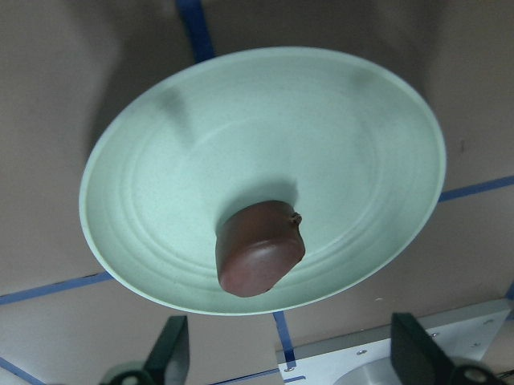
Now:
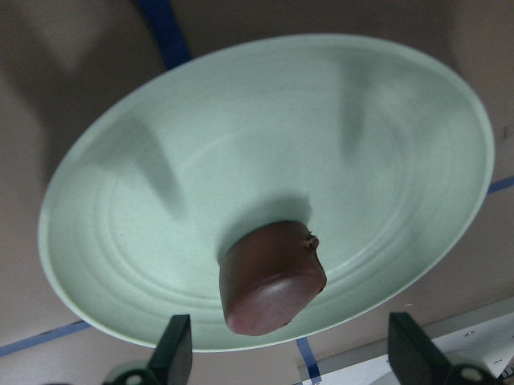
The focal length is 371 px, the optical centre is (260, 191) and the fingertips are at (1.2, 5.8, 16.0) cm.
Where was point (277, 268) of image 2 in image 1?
[266, 236]
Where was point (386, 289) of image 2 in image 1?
[357, 273]
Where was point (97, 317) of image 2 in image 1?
[112, 264]
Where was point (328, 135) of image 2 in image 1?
[315, 131]
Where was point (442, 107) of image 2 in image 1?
[406, 116]
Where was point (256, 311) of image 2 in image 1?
[245, 271]
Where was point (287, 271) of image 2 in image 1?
[274, 239]
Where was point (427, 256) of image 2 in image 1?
[393, 245]
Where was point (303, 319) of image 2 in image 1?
[283, 294]
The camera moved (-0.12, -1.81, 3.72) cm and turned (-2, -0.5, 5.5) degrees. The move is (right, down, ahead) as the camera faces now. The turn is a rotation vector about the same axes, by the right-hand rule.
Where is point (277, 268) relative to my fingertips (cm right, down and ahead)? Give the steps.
Match in image 1: (266, 236)
Lens distortion: small
Corrected for the turn = (266, 236) rotated by (2, 0.5, -5.5) degrees = (273, 222)
Parallax in y = 222 - 268 = -46 px
Pixels from centre = 222 - 191 = 31 px
Depth = (focal length * move down - pixels from centre * move ahead) / parallax = (371 * (-1.81) - 31 * 3.72) / (-46) = (-671.51 - 115.32) / (-46) = -786.83 / (-46) = 17.1 cm
Right of the camera = (x - centre x) * depth / focal length = (277 - 260) * 17.1 / 371 = 0.8 cm
Down from the camera = (y - centre y) * depth / focal length = (268 - 191) * 17.1 / 371 = 3.5 cm
Offset = (right, down, depth) - fingertips = (0.8, 3.5, 17.1) - (1.2, 5.8, 16.0) = (-0.4, -2.3, 1.1) cm
Between the fingers? no
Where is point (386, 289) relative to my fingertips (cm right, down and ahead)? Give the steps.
Match in image 1: (357, 273)
Lens distortion: small
Corrected for the turn = (357, 273) rotated by (2, 0.5, -5.5) degrees = (367, 250)
Parallax in y = 250 - 289 = -39 px
Pixels from centre = 250 - 191 = 59 px
Depth = (focal length * move down - pixels from centre * move ahead) / parallax = (371 * (-1.81) - 59 * 3.72) / (-39) = (-671.51 - 219.48) / (-39) = -890.99 / (-39) = 22.8 cm
Right of the camera = (x - centre x) * depth / focal length = (386 - 260) * 22.8 / 371 = 7.7 cm
Down from the camera = (y - centre y) * depth / focal length = (289 - 191) * 22.8 / 371 = 6.0 cm
Offset = (right, down, depth) - fingertips = (7.7, 6.0, 22.8) - (1.2, 5.8, 16.0) = (6.5, 0.2, 6.8) cm
Between the fingers? no
